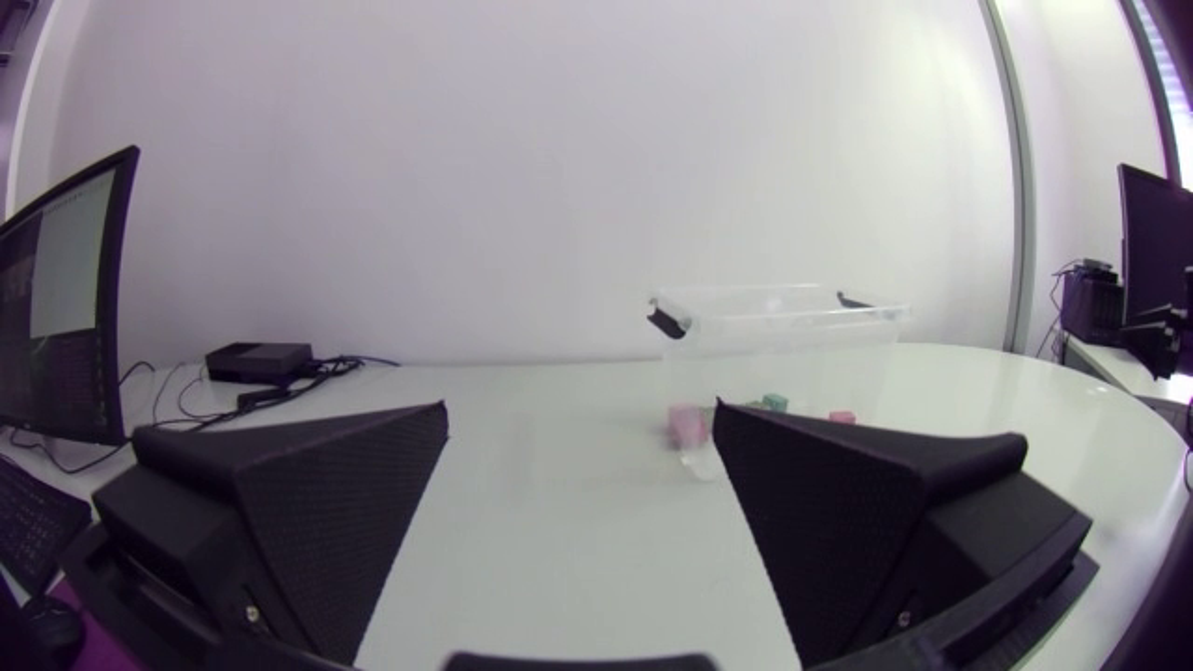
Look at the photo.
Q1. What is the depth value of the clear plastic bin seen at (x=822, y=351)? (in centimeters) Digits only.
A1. 36.1

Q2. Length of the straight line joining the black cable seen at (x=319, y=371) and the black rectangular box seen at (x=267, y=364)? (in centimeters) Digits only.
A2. 11.2

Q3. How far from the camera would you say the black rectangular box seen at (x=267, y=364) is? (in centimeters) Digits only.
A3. 64.4

